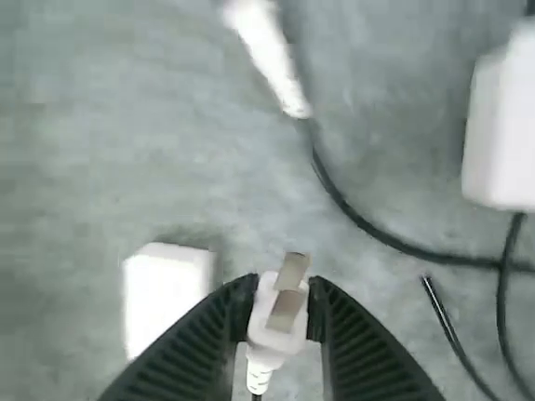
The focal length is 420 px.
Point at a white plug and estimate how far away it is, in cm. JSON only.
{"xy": [515, 117], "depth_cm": 14.4}
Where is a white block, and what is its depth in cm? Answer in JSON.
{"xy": [168, 277], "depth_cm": 17.7}
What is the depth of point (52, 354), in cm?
21.4
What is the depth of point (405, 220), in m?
0.185
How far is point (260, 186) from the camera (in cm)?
18.4
